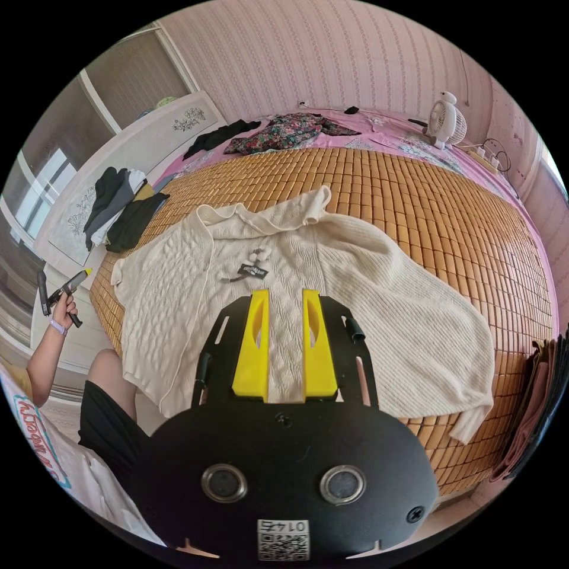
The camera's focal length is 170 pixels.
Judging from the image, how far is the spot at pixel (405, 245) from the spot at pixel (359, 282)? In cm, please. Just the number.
12.4
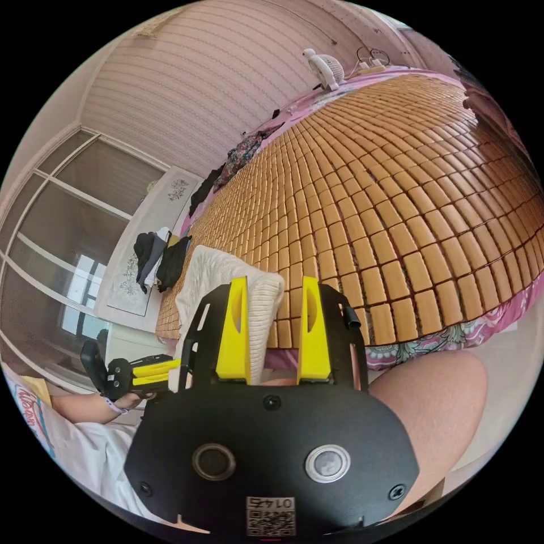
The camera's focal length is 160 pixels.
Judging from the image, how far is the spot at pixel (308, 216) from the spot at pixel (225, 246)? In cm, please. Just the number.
28.8
